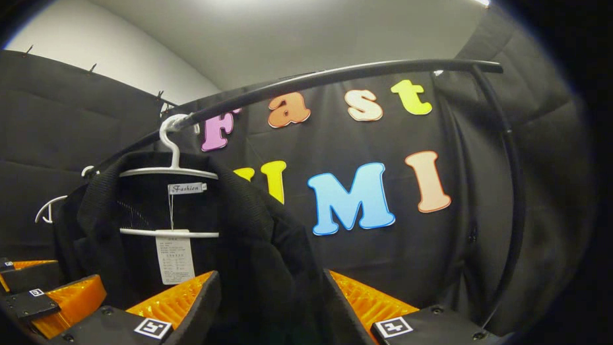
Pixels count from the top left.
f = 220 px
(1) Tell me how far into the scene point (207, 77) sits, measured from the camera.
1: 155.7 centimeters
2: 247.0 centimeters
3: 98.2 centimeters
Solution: 2: 247.0 centimeters
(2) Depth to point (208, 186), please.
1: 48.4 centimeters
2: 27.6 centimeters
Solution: 2: 27.6 centimeters
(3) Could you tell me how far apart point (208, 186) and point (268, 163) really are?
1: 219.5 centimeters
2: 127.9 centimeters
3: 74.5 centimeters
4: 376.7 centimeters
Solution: 3: 74.5 centimeters
